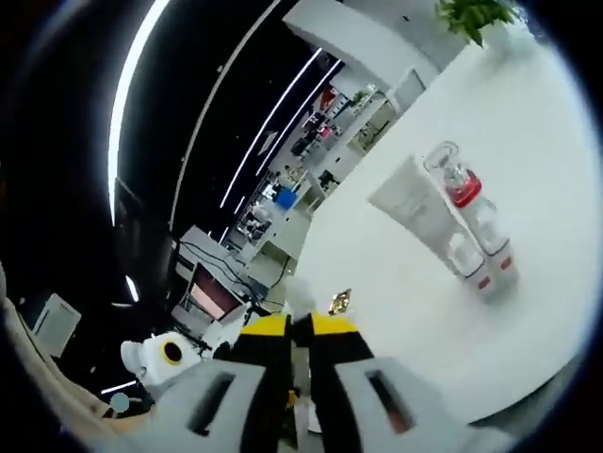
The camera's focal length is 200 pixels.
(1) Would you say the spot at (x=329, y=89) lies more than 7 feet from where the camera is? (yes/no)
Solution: Yes
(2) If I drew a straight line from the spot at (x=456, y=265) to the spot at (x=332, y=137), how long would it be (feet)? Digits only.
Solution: 14.4
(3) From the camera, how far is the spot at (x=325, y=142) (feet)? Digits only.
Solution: 13.5
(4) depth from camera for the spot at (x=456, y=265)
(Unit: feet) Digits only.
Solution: 0.5
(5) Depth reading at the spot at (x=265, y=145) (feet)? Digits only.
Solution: 17.7
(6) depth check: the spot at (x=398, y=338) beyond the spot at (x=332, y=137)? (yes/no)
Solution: No
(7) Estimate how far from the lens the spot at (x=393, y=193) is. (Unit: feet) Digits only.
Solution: 0.5
